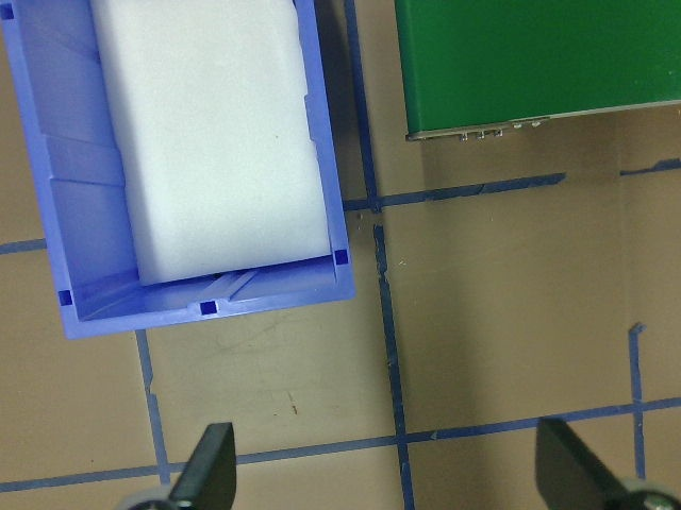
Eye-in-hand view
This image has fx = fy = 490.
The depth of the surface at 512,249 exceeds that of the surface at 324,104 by 5.9 inches.
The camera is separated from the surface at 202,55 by 16.4 inches.
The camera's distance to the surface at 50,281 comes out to 18.6 inches.
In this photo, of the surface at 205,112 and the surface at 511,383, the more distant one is the surface at 511,383.
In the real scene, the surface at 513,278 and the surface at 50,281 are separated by 17.5 inches, point to point.
